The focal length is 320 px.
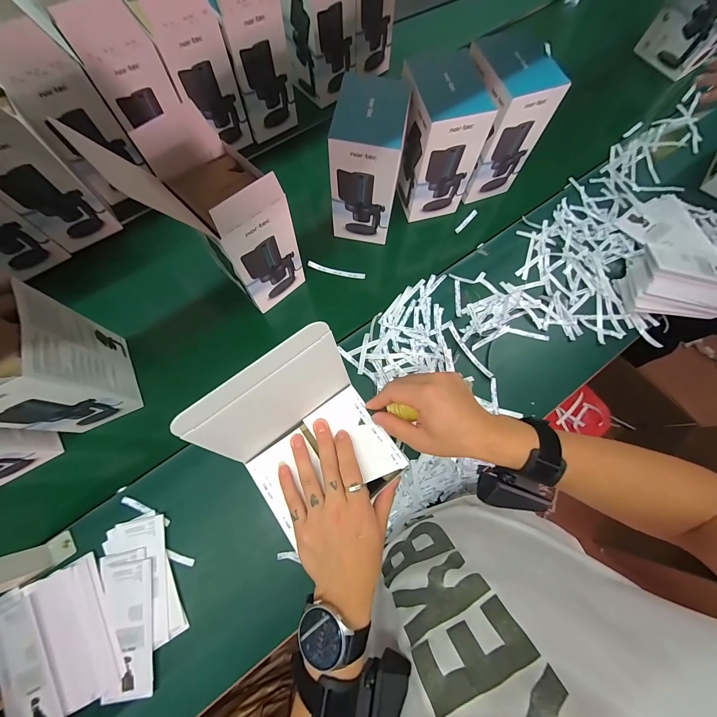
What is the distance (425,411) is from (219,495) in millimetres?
449

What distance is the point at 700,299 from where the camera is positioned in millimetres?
634

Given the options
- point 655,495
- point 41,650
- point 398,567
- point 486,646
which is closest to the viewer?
point 486,646

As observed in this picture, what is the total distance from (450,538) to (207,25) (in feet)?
2.882

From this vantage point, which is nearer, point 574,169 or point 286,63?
point 286,63

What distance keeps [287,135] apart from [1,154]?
528mm

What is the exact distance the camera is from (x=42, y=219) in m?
0.586

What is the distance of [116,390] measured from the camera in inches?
21.12

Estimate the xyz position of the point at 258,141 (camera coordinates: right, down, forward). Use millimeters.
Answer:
(-235, -511, 755)

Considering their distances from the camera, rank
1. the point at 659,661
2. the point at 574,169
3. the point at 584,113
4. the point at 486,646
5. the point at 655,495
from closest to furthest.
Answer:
the point at 659,661
the point at 486,646
the point at 655,495
the point at 574,169
the point at 584,113

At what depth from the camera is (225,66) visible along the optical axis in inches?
23.89

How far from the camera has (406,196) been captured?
69.2 cm

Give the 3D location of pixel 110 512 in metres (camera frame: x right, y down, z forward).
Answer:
(-0.416, 0.258, 0.538)

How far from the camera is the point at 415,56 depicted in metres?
0.975

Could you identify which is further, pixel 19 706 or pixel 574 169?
pixel 574 169

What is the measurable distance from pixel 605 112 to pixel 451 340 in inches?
38.99

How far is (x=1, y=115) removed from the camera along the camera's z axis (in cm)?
45.2

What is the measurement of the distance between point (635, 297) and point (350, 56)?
82.2 cm

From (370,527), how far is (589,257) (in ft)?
2.419

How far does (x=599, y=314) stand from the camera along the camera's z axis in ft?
2.213

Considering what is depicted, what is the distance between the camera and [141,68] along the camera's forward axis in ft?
1.761

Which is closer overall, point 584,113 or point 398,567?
point 398,567

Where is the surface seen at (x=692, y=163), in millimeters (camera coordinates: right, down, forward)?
(812, -475, 780)
